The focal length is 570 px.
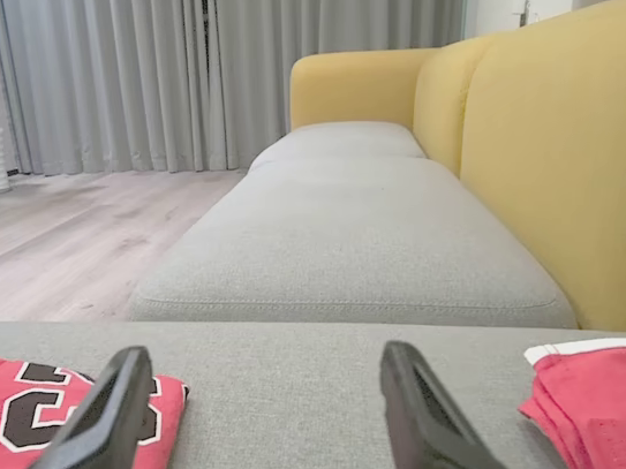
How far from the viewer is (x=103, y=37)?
3.694 metres

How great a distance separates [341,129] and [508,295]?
1.832 metres

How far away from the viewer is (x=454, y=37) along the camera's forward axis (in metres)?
3.598

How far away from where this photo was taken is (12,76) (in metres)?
3.775

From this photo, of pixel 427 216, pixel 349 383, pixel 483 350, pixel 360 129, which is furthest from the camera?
pixel 360 129

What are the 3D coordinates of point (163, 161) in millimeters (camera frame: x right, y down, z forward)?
(-1011, -486, 3855)

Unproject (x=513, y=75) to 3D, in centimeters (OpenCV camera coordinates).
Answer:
(37.3, -29.4, 115.6)

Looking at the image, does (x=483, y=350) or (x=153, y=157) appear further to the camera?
(x=153, y=157)

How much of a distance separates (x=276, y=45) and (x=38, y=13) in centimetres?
154.2

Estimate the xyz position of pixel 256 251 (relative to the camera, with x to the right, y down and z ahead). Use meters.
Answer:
(-0.075, 0.023, 0.753)

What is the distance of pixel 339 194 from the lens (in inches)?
41.60

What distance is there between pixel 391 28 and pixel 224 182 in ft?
4.419

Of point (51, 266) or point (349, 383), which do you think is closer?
point (349, 383)

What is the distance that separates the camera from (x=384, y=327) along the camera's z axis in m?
0.512

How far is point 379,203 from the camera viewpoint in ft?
3.221

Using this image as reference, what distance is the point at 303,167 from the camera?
135.8 cm

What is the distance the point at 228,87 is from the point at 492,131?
2.711m

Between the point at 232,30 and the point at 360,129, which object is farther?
the point at 232,30

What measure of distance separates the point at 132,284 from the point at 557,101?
49.26 inches

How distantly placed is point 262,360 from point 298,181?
0.794 meters

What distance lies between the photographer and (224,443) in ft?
1.005

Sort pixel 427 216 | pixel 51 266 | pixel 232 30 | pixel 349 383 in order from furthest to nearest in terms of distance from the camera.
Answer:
pixel 232 30
pixel 51 266
pixel 427 216
pixel 349 383

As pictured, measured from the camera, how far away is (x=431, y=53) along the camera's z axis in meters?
2.774
